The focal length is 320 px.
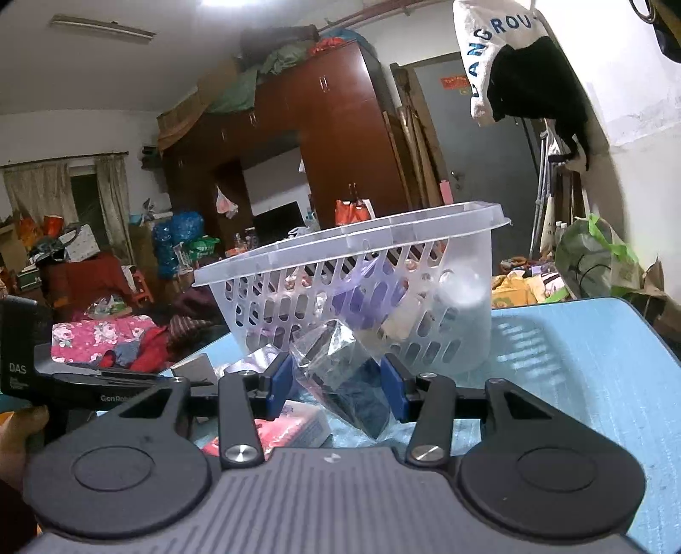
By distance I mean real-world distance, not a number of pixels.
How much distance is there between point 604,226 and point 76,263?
11.445ft

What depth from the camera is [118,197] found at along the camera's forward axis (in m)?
3.054

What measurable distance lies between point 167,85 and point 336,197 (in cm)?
276.7

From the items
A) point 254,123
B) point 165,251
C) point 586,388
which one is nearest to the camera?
point 586,388

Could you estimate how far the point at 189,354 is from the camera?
98.7cm

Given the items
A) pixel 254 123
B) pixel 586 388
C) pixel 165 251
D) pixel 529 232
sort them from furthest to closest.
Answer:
pixel 165 251, pixel 254 123, pixel 529 232, pixel 586 388

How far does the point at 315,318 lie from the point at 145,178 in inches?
163.96

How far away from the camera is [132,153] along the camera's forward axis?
3.210m

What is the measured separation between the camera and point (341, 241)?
0.715ft

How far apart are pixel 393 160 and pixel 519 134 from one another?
3.591 ft

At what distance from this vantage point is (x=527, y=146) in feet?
6.700

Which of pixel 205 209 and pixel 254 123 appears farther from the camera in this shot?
pixel 205 209

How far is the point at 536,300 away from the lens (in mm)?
794

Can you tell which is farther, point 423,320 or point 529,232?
point 529,232

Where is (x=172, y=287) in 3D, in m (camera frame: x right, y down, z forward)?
(-1.760, 0.011, 3.071)

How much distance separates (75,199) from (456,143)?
400.0 centimetres

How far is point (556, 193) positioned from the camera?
52.75 inches

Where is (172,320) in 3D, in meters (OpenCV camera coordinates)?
(-0.634, 0.132, 1.105)

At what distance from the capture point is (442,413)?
0.071 metres

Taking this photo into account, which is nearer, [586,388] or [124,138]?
[586,388]

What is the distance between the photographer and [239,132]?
2719mm

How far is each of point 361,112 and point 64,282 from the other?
2978 millimetres

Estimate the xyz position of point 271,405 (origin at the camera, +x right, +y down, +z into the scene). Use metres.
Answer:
(-0.022, 0.040, 0.101)
